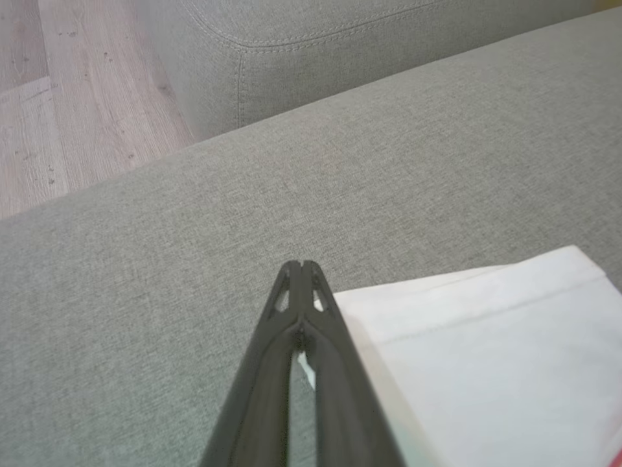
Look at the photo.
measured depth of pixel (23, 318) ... 0.14 meters
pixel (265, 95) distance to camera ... 0.31 meters
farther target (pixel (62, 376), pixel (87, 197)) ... pixel (87, 197)
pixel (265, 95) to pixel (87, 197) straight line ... 0.19 meters
